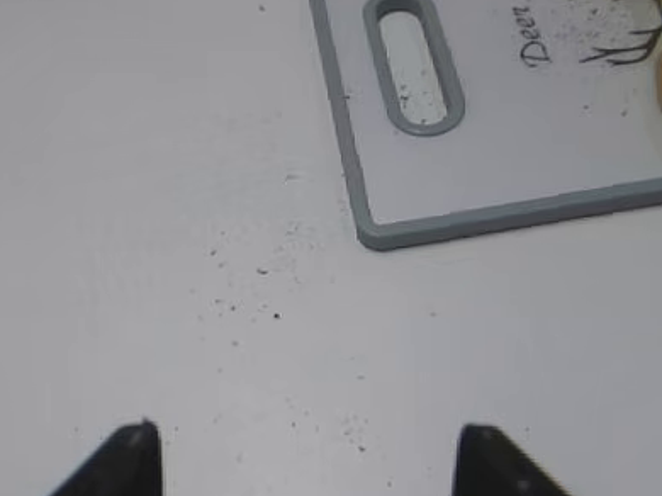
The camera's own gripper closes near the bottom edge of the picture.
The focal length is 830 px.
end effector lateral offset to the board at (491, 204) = Right: 91 mm
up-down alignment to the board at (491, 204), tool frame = Down: 39 mm
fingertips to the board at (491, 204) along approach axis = 282 mm
